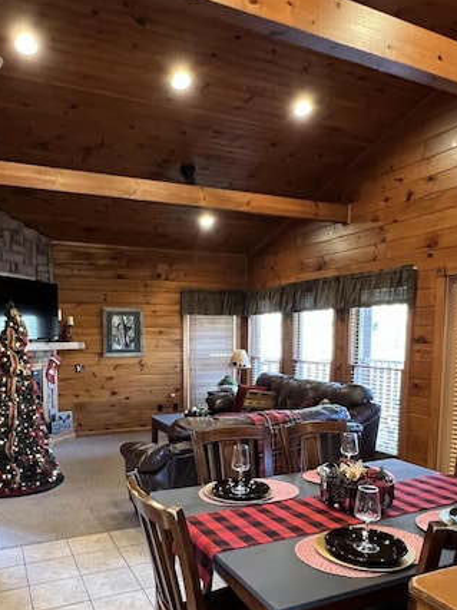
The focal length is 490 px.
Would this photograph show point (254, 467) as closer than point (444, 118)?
Yes

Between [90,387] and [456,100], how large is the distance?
5531mm

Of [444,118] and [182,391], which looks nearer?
[444,118]

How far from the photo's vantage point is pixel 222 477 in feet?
7.87

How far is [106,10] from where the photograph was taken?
13.3 ft

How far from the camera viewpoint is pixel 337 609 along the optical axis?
4.34 feet

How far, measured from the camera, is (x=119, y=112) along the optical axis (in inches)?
197

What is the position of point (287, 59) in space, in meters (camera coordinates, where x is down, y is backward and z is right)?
(-2.03, -4.69, 0.47)

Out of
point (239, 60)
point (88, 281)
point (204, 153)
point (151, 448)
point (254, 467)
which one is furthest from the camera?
point (88, 281)

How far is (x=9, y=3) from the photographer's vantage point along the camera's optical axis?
152 inches

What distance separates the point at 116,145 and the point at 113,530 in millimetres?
3877

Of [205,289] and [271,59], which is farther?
[205,289]

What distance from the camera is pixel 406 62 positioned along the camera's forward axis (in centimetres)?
274

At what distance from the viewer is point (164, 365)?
7.67 m

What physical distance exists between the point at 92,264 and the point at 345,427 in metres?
5.48

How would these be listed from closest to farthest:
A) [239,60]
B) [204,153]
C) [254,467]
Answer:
[254,467]
[239,60]
[204,153]

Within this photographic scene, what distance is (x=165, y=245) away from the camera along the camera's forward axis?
762cm

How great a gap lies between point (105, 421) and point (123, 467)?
2.14 metres

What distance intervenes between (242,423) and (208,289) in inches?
181

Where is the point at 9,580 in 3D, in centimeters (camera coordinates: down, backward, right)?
(169, -267, -134)

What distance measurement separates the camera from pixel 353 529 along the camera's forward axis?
164 cm

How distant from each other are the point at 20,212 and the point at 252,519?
5522 millimetres

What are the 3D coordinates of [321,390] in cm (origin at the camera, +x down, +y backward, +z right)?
(100, -545, 102)
